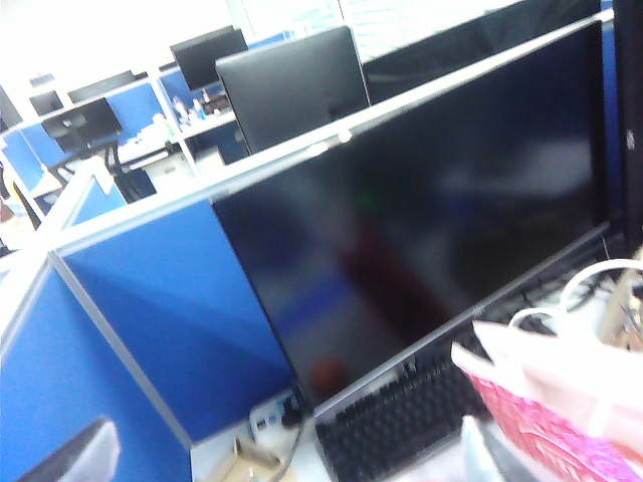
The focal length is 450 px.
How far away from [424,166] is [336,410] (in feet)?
1.456

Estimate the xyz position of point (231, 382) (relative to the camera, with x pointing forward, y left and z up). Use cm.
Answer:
(84.7, 18.3, -25.9)

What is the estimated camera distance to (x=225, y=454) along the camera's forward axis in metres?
0.826

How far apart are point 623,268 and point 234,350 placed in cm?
74.1

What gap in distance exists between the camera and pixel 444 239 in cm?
66.1

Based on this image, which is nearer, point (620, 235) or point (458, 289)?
point (458, 289)

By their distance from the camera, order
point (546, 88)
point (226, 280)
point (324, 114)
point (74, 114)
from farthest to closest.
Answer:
point (74, 114)
point (324, 114)
point (226, 280)
point (546, 88)

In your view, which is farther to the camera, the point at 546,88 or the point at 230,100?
the point at 230,100

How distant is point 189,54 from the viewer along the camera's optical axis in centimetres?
406.2

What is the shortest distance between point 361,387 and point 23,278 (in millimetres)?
481

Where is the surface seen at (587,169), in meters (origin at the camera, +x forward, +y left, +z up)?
(0.743, -0.417, 0.118)

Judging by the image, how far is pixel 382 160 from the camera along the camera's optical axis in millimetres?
573

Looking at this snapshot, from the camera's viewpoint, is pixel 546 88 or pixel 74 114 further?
pixel 74 114

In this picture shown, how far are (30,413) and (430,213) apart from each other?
0.521 meters

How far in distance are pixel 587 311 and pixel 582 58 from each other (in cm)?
45.0

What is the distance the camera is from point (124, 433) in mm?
640

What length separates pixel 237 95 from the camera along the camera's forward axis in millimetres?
965

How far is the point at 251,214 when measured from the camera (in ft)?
1.714

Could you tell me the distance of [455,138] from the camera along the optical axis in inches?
24.08

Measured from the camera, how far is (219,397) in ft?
2.790

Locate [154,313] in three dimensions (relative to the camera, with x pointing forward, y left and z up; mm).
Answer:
(745, 286, -117)

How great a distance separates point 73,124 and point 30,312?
368.2cm

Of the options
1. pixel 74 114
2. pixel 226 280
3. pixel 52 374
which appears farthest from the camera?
pixel 74 114
